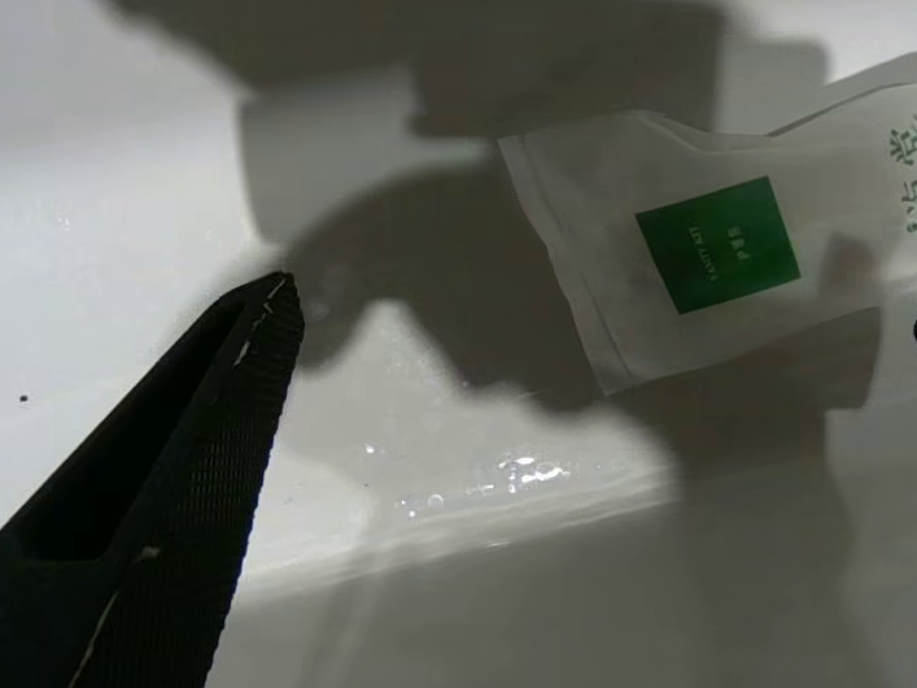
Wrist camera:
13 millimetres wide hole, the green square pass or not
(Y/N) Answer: N.
